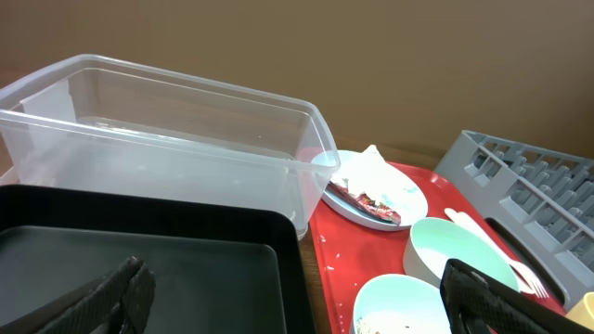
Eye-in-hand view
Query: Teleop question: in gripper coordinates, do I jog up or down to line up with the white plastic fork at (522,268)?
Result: down
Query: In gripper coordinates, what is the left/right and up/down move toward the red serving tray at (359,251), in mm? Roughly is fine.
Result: right: 74 millimeters / down: 175 millimeters
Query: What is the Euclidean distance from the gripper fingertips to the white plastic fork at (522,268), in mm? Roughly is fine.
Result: 423 millimeters
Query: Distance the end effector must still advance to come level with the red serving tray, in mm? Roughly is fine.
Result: 207 millimeters
